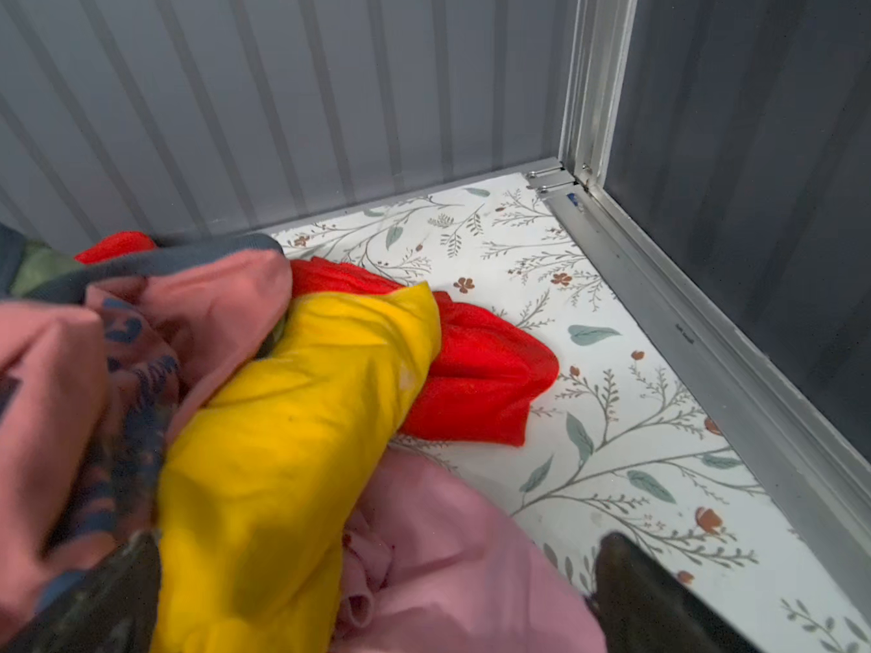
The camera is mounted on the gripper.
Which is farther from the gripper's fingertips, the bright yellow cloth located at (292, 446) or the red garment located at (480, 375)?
the red garment

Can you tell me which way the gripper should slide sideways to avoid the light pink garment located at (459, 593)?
left

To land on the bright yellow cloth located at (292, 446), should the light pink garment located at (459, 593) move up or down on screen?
up

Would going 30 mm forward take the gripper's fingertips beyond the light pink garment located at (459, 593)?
no

